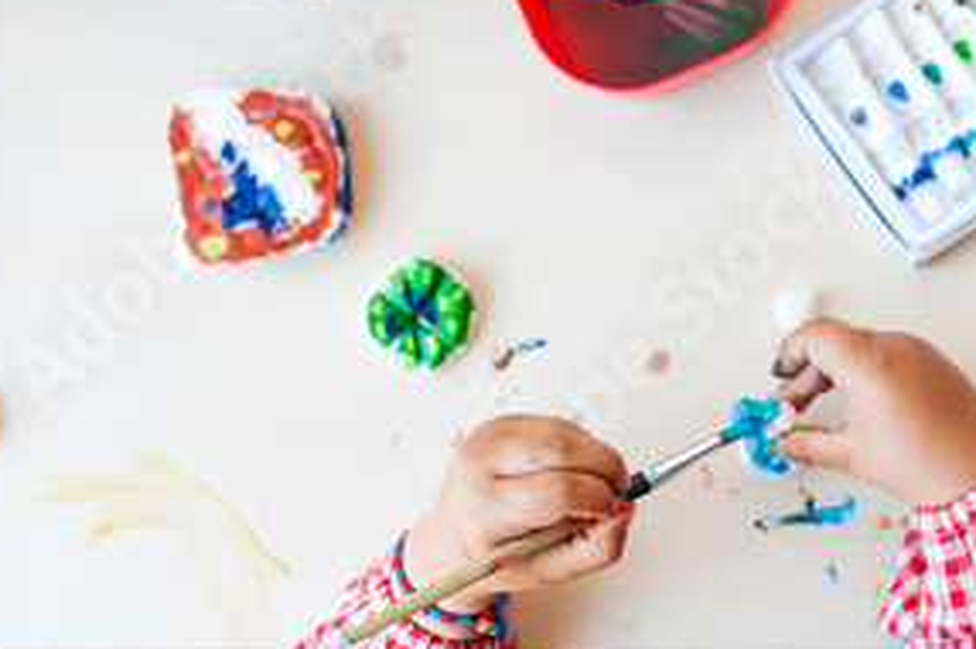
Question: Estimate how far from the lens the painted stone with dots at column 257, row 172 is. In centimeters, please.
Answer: 70.3

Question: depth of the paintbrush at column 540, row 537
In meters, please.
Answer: 0.616

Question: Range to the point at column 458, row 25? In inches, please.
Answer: 28.3

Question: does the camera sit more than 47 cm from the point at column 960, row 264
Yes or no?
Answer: yes

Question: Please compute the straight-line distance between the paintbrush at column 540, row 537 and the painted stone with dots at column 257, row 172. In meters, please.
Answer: 0.207

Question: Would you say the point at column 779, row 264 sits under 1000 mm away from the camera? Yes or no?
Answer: yes

